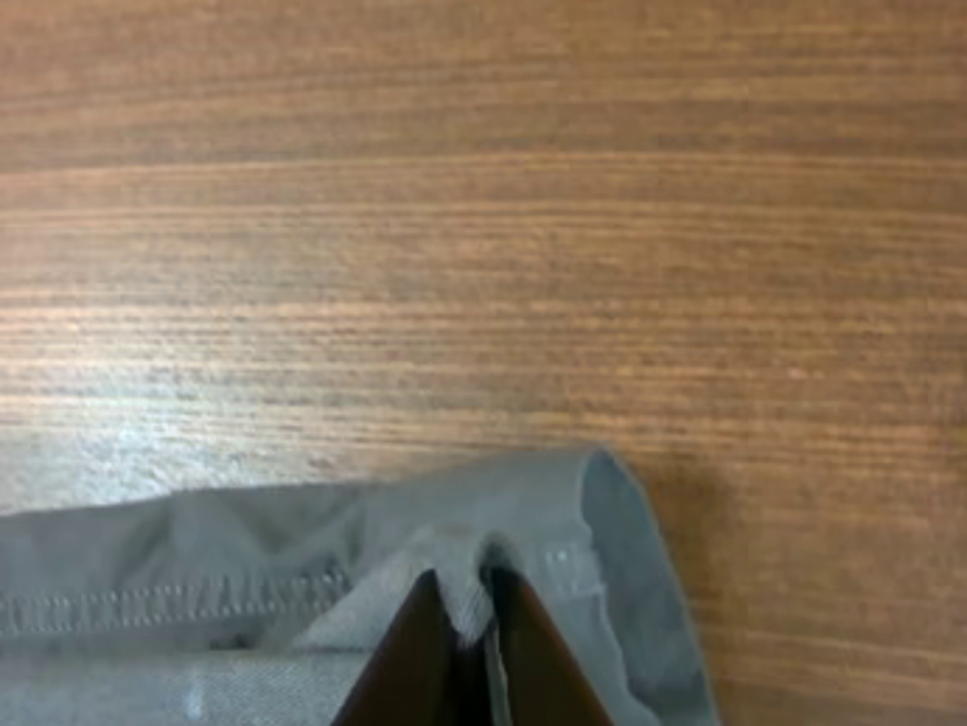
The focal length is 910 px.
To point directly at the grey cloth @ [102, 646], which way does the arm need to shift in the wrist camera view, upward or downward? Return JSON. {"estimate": "down"}
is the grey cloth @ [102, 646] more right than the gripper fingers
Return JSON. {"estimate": false}
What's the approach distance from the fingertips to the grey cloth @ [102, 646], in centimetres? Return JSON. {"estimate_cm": 9.5}
